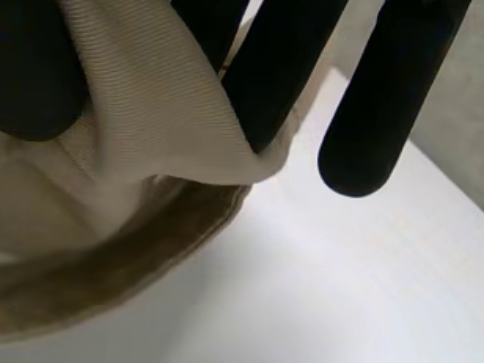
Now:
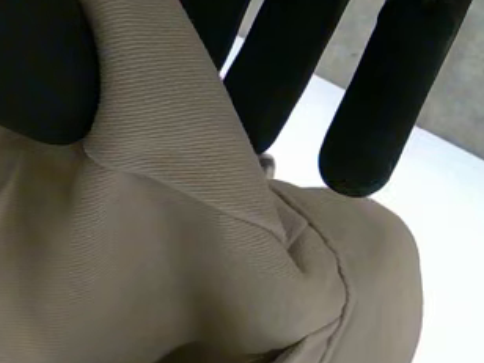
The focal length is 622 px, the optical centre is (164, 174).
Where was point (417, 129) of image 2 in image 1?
hidden
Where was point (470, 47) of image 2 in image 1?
[459, 48]
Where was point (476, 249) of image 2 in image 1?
[380, 237]
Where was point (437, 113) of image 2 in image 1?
hidden
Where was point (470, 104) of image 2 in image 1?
[442, 107]
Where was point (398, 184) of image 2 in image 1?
hidden
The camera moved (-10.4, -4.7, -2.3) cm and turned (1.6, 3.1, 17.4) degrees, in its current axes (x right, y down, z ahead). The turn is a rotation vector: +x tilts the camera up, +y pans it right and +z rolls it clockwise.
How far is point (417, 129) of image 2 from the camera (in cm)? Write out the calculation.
Match in image 1: hidden, so can't triangulate
Estimated depth ≈ 63.5 cm
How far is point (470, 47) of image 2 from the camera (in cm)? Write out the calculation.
Match in image 1: (459, 48)
Lens distortion: small
Without the rotation = (459, 48) rotated by (-1.6, -3.1, -17.4) degrees = (371, -7)
Parallax in x = 371 - 470 = -99 px
Pixels from centre = 371 - 164 = 207 px
Depth = (focal length × move right - pixels from centre × move ahead) / parallax = (622 × (-10.4) - 207 × (-2.3)) / (-99) = (-6468.8 - (-476.1)) / (-99) = -5992.7 / (-99) = 60.5 cm
